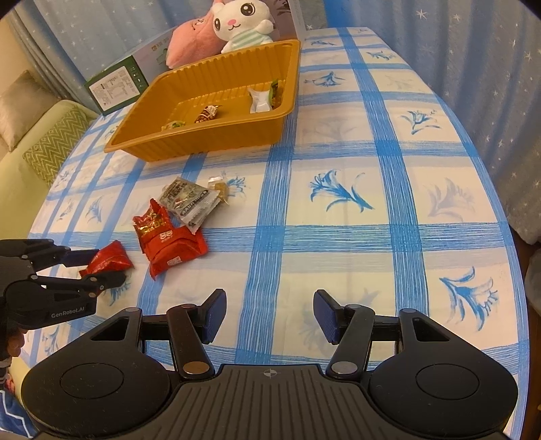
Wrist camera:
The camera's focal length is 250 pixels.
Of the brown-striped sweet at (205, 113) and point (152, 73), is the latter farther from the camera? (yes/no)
yes
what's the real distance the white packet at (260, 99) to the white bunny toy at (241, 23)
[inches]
8.5 inches
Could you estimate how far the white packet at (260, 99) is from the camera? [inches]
12.1 inches
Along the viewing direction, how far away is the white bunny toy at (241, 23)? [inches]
13.6 inches
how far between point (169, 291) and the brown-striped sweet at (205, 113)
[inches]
10.1 inches
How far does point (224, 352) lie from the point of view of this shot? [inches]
7.3 inches
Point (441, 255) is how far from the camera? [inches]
6.9 inches
